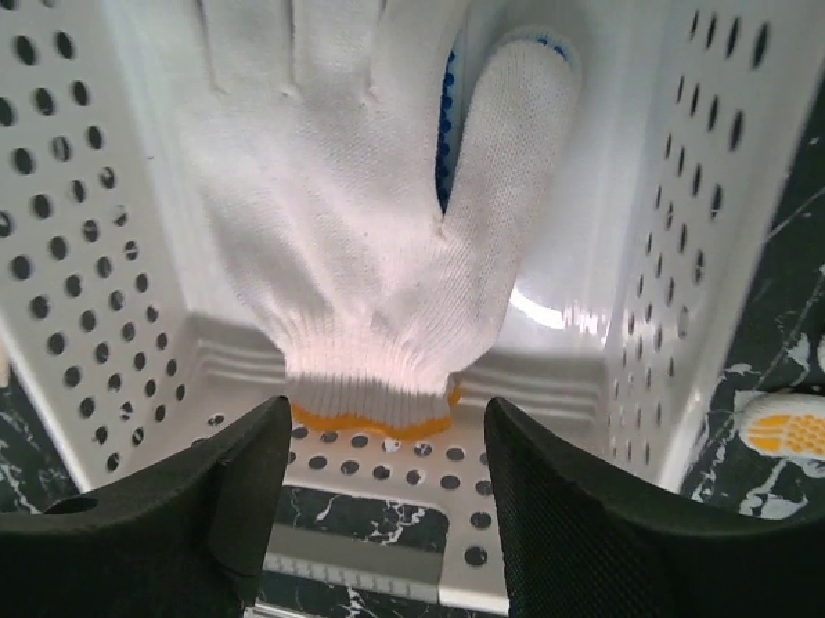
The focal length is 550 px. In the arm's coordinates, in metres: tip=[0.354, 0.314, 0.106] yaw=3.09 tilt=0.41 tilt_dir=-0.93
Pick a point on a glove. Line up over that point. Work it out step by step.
Glove: at (305, 100)
Spot straight below the gripper: (432, 313)
Gap right in the image ≈ -0.045 m
Gap up in the image ≈ 0.069 m
Image right, in the arm's axes = (cos(yaw), sin(yaw)) = (cos(3.09), sin(3.09)) = (-0.999, 0.052)
Image up, in the arm's axes = (-sin(yaw), cos(yaw)) = (-0.052, -0.999)
Move = gap right × image right + gap up × image up = -0.045 × (-0.999, 0.052) + 0.069 × (-0.052, -0.999) = (0.041, -0.071) m
Goal = tip + move = (0.354, 0.314) + (0.041, -0.071) = (0.395, 0.243) m
Distance to move = √(0.041² + (-0.071)²) = 0.082 m
Lined up before the move (within 0.02 m)? 0.082 ≥ 0.02, so no
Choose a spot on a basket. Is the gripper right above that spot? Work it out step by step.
Basket: at (139, 358)
Spot straight below the gripper: (432, 313)
Gap right in the image ≈ -0.125 m
Gap up in the image ≈ -0.036 m
Image right, in the arm's axes = (cos(yaw), sin(yaw)) = (cos(3.09), sin(3.09)) = (-0.999, 0.052)
Image up, in the arm's axes = (-sin(yaw), cos(yaw)) = (-0.052, -0.999)
Move = gap right × image right + gap up × image up = -0.125 × (-0.999, 0.052) + (-0.036) × (-0.052, -0.999) = (0.127, 0.029) m
Goal = tip + move = (0.354, 0.314) + (0.127, 0.029) = (0.481, 0.343) m
Distance to move = √(0.127² + 0.029²) = 0.130 m
Lined up (within 0.02 m)? 0.130 ≥ 0.02, so no
